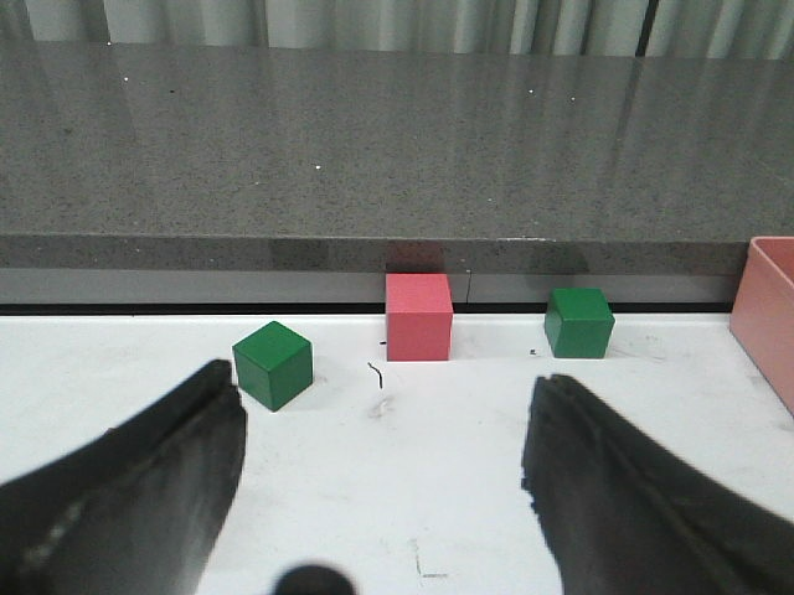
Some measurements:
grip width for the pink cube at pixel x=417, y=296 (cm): 5.9
